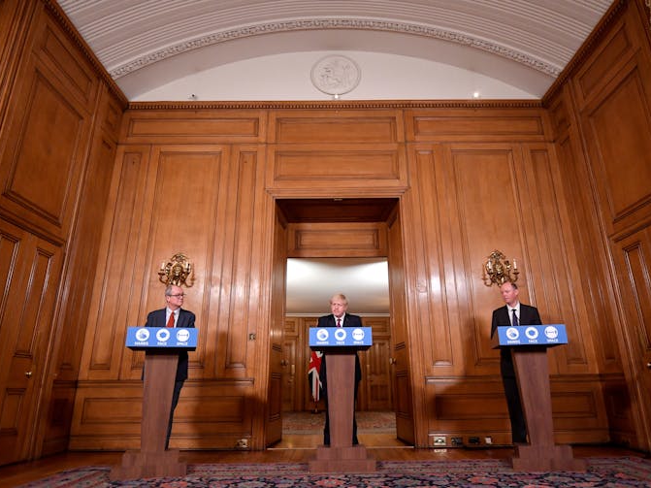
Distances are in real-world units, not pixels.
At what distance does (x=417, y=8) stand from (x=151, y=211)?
381 cm

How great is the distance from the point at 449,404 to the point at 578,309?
1.70 m

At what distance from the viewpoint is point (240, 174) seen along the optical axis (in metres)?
5.14

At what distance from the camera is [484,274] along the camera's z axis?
473 centimetres

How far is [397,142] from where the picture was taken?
17.2ft

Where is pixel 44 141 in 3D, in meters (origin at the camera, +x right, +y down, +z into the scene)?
(-2.55, -0.93, 4.07)

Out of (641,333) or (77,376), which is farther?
(77,376)

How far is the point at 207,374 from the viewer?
176 inches

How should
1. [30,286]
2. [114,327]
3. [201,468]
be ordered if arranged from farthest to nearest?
[114,327] > [30,286] > [201,468]

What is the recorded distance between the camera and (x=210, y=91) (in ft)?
18.2

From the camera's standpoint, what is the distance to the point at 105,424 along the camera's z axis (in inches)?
172

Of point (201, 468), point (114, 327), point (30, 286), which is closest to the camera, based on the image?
point (201, 468)

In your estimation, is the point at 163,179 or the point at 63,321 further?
the point at 163,179

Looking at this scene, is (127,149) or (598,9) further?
(127,149)

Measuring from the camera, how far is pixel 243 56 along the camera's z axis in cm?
563

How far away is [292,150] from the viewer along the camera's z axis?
206 inches

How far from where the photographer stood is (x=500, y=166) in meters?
5.14

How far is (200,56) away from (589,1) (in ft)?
14.0

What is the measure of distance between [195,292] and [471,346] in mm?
2951

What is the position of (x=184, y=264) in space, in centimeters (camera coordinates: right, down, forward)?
(-152, 22, 481)

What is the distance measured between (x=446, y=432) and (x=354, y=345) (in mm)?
1894

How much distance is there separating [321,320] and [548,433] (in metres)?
1.89

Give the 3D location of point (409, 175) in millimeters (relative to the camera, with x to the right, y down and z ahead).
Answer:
(979, -799, 5096)
